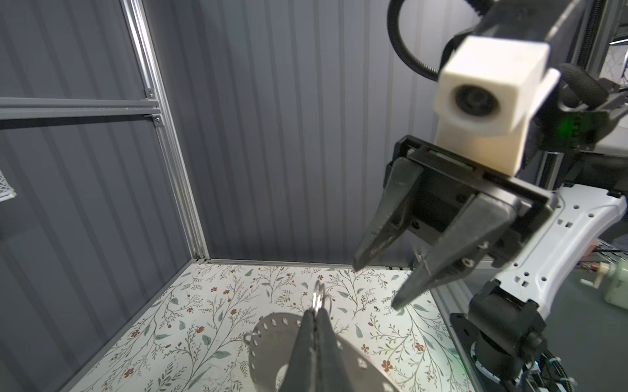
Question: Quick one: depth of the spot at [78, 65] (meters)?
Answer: 0.437 meters

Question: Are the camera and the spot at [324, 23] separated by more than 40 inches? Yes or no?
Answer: No

